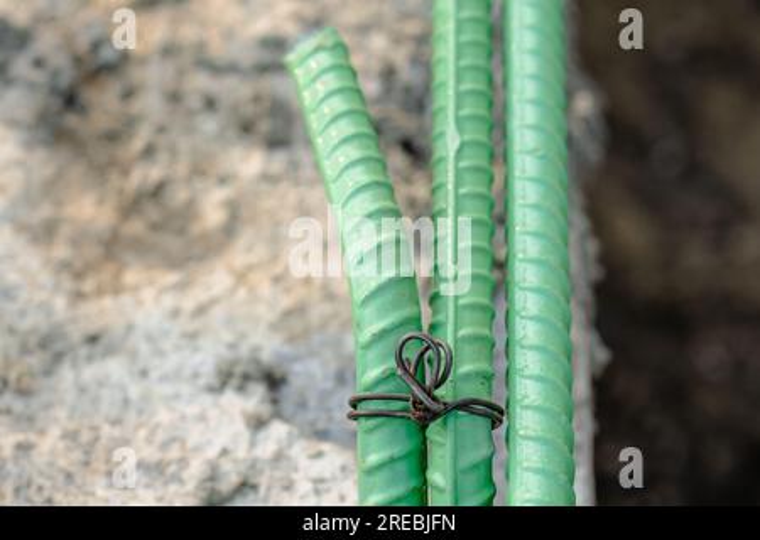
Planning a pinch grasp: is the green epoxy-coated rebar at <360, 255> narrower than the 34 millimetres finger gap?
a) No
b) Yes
b)
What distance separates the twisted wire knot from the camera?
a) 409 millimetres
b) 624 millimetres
a)
